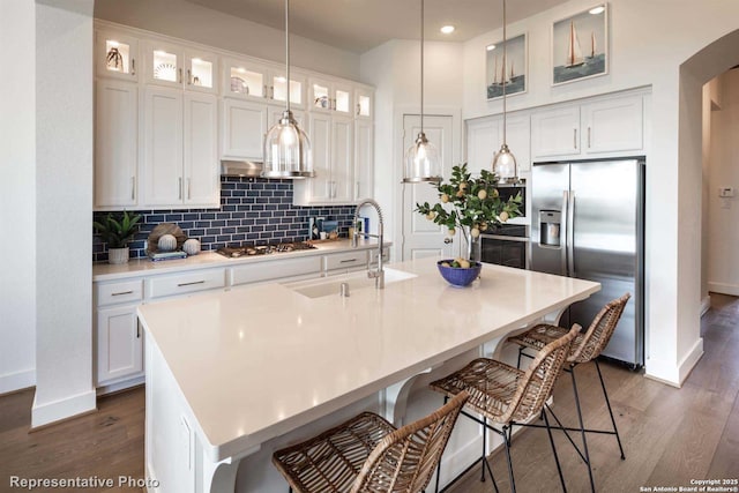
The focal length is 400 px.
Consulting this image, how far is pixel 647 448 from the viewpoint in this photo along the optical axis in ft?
7.46

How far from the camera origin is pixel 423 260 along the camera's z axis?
3.13 m

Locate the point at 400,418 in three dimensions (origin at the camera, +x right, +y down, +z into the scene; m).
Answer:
(0.12, 0.69, 1.61)

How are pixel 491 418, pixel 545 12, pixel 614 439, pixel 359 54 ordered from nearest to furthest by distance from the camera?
pixel 491 418 < pixel 614 439 < pixel 545 12 < pixel 359 54

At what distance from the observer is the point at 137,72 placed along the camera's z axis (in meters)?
2.90

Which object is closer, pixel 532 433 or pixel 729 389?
pixel 532 433

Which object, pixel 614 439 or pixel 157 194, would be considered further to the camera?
pixel 157 194

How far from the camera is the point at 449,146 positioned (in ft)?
14.3

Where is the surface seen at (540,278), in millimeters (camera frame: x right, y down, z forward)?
(1080, 204, 2523)

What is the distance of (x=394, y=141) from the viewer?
426cm

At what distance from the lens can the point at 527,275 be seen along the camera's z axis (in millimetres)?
2631

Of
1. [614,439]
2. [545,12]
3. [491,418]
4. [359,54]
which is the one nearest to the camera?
[491,418]

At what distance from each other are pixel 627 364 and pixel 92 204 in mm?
4211

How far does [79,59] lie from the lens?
2484 mm

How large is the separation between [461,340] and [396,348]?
25cm

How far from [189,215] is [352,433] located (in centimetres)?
281

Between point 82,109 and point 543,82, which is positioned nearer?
point 82,109

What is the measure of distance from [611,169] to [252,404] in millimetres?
3329

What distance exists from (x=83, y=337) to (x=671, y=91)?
4.44 meters

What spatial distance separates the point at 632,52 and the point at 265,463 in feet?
12.2

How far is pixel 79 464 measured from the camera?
2127mm

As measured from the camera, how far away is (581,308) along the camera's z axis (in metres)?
3.48

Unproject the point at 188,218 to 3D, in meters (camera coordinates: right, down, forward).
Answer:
(-1.60, -0.24, 3.54)
